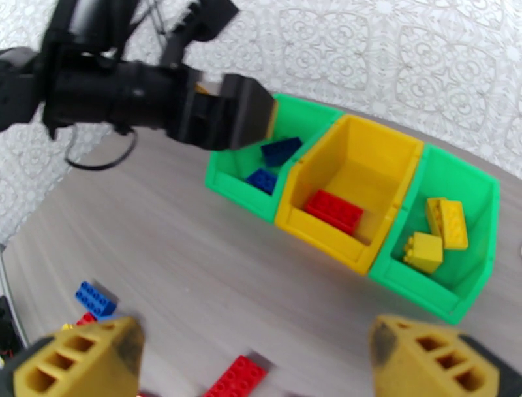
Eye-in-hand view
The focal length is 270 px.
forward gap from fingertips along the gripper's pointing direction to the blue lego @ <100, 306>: 5.2in
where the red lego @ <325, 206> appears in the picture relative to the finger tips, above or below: above
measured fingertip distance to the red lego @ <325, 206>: 9.7in
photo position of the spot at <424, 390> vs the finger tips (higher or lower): lower
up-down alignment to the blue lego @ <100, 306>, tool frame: down 6.4in
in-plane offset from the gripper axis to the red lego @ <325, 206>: right 3.1in, down 2.6in
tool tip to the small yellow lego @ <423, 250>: 9.3in
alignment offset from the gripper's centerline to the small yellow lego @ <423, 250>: right 6.9in, down 3.0in
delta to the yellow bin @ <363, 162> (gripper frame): right 6.0in, down 1.5in, forward 12.0in
